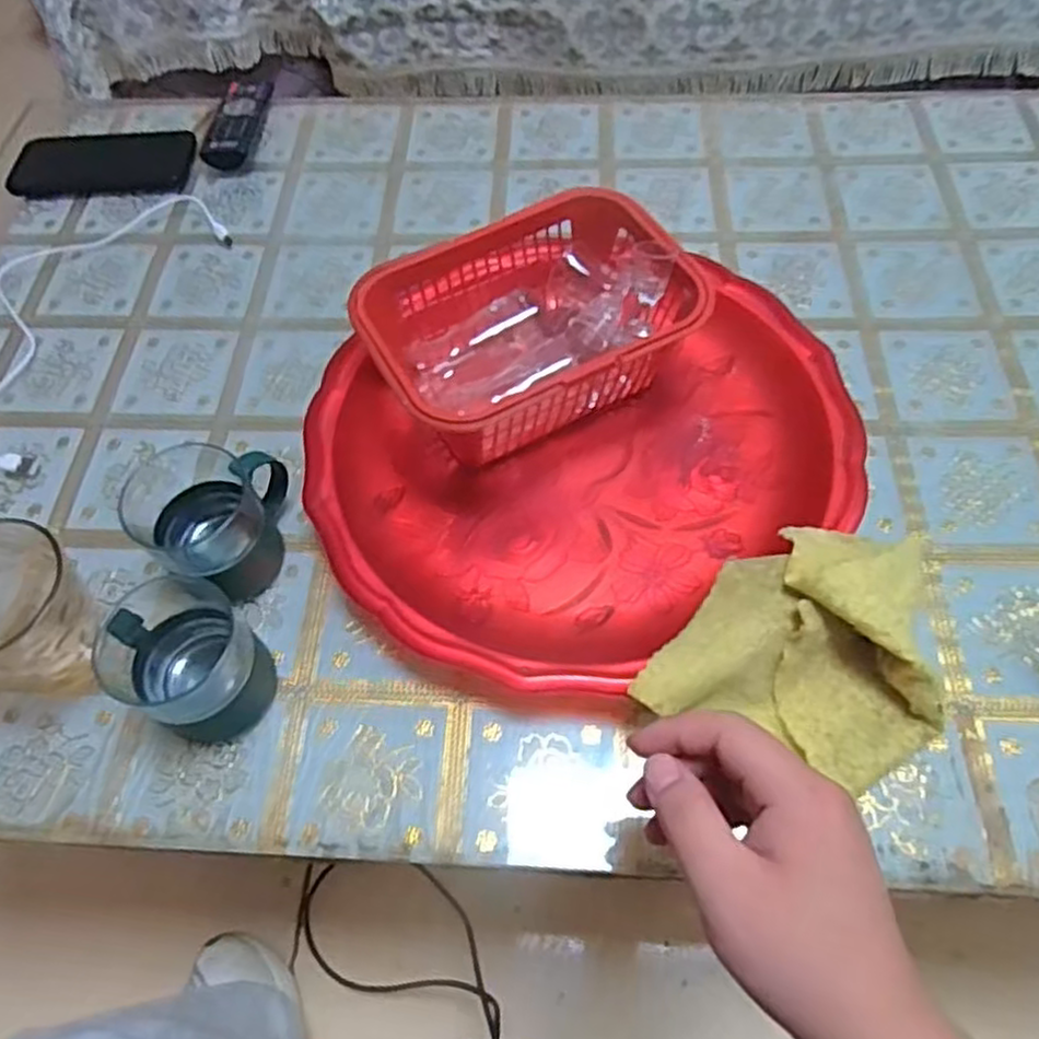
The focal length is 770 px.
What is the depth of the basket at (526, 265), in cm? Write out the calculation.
Endpoints: (387, 383), (679, 244)
Actual span ≈ 22.4 cm
Span in pixels = sqrt((679 - 387)^2 + (383 - 244)^2) = 323 px
Depth = focal length * actual span / span in pixels = 770 * 22.4 / 323 = 53.4 cm
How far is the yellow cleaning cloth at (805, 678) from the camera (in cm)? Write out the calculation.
Endpoints: (627, 692), (942, 692)
Actual span ≈ 17.9 cm
Span in pixels = 942 - 627 = 315 px
Depth = focal length * actual span / span in pixels = 770 * 17.9 / 315 = 43.8 cm
